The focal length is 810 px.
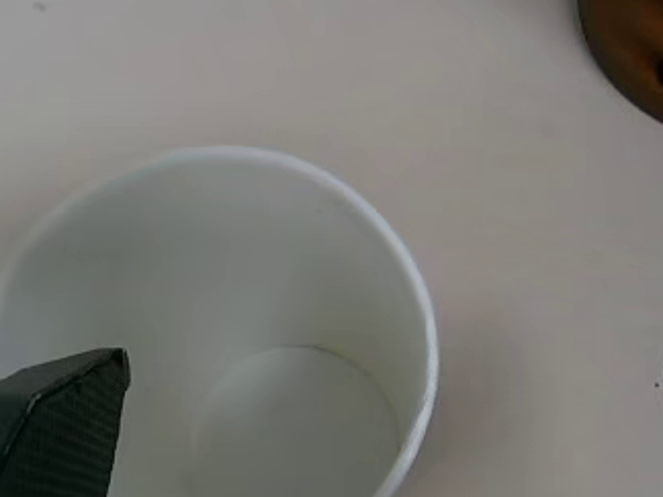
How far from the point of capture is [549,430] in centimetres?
18.5

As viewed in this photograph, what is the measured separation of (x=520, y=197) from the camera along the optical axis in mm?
213

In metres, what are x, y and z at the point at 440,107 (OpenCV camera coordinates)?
(0.030, -0.039, 0.227)

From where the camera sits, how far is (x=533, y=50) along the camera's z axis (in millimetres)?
230

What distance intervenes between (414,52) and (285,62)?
0.037 meters

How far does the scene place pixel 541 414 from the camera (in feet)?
0.615

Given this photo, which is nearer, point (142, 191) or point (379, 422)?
point (142, 191)

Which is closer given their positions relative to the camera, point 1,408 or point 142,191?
point 1,408

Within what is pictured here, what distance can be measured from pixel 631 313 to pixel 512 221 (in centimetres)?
3.7

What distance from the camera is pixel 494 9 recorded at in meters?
0.237

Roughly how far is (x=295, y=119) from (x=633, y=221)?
9.5 centimetres

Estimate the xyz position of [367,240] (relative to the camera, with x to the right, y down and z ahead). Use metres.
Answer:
(0.006, -0.001, 0.141)

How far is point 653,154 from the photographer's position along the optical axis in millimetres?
214

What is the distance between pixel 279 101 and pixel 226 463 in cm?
10.4

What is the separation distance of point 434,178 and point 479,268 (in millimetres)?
29

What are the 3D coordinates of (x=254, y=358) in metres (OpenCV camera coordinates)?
(-0.019, 0.027, 0.197)

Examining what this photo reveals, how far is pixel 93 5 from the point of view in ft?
0.851

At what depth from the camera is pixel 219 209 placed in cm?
13.9

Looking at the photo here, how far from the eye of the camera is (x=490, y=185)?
21.6 centimetres

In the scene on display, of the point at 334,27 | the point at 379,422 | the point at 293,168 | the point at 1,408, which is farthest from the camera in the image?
the point at 334,27

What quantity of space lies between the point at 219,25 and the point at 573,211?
11.8 centimetres

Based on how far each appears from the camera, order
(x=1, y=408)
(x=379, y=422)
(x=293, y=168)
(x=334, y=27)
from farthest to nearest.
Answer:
(x=334, y=27) > (x=379, y=422) > (x=293, y=168) > (x=1, y=408)

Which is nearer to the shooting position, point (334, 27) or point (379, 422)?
point (379, 422)
